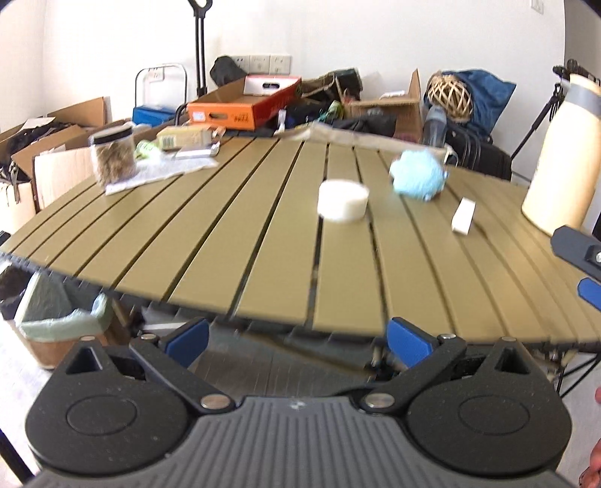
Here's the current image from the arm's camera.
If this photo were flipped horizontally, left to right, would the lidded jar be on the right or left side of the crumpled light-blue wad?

right

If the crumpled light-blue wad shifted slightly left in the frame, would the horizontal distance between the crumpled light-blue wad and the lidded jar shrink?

yes

